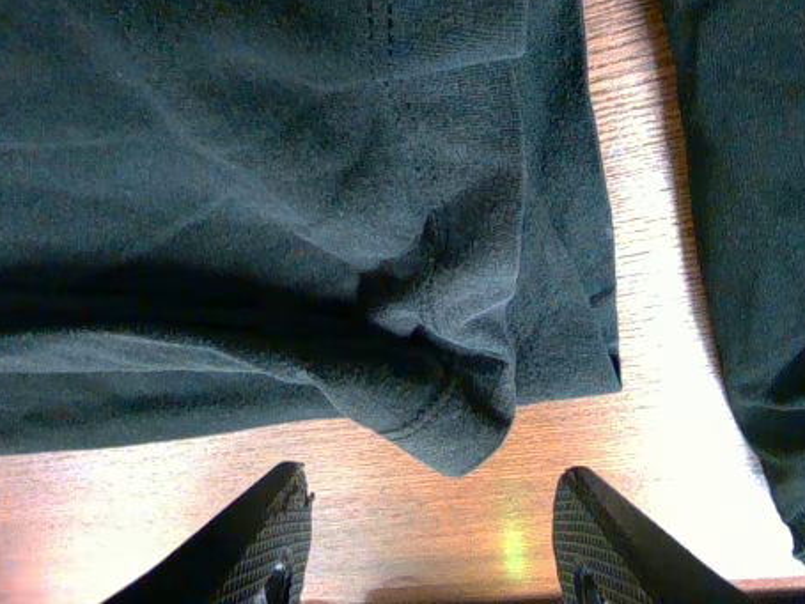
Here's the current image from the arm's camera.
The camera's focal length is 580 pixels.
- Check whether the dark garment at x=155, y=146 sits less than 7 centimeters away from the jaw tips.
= No.
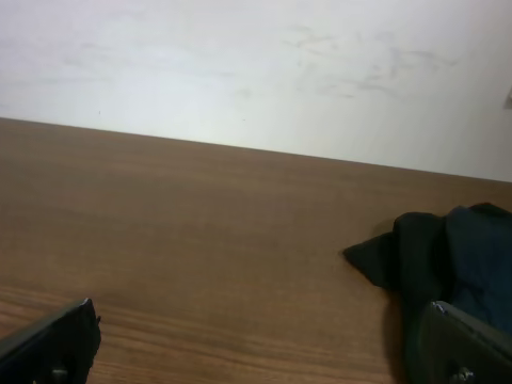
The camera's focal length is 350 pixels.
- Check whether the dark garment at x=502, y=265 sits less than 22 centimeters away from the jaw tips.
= No.
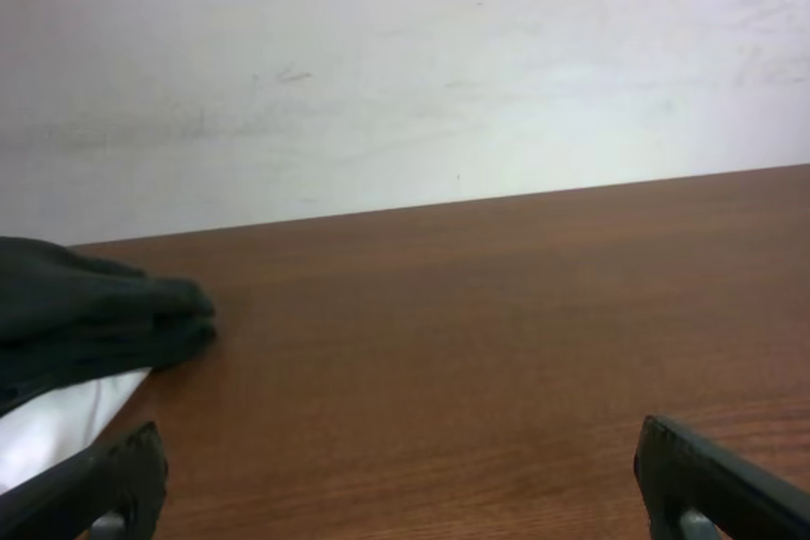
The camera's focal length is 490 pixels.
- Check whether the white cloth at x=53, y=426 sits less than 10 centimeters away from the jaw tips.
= No.
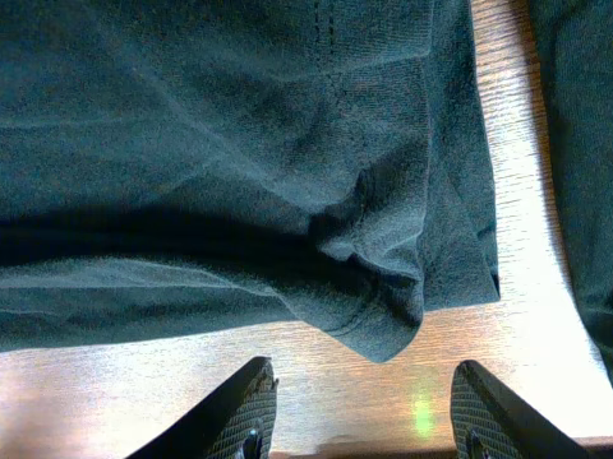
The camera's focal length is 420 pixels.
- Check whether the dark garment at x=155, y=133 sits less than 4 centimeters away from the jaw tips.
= No.
